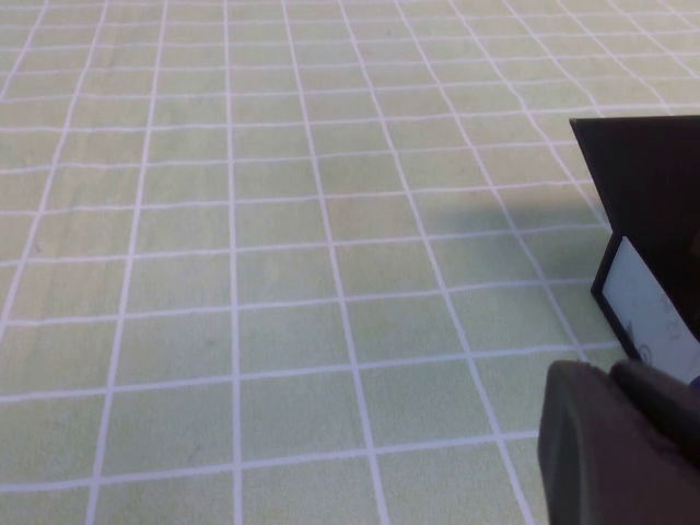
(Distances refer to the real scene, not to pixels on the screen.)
The segment joining the spot at (371, 57) and the spot at (406, 67) has a length of 0.028 meters.
The spot at (300, 269) sits 0.305 meters from the camera.
The depth of the spot at (97, 205) is 0.339 meters.
The estimated depth of the spot at (281, 72) from the camera is 0.446 meters.
In the real scene, the spot at (623, 500) and the spot at (300, 269) are separated by 0.246 meters, point to point.
Between the spot at (406, 67) and the spot at (623, 500), the more distant from the lens is the spot at (406, 67).
The spot at (201, 51) has a depth from the camera of 0.467 meters.
The picture puts the spot at (371, 57) at a depth of 0.464 meters.
